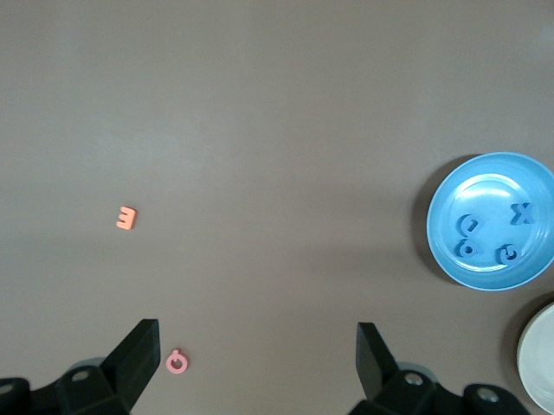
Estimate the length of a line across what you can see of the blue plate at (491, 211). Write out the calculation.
Physical size ≈ 19.6 cm
Edges: (490, 153), (490, 290)
Size in pixels = 290 - 153 = 137 px
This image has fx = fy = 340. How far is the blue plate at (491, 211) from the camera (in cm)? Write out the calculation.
Distance from the camera = focal length * physical size / size in pixels = 340 * 19.6 / 137 = 48.6 cm
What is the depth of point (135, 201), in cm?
49.6
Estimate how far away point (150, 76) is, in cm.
47.6
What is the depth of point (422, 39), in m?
0.47
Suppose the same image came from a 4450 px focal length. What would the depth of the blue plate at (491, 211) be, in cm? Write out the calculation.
Distance from the camera = focal length * physical size / size in pixels = 4450 * 19.6 / 137 = 636.6 cm
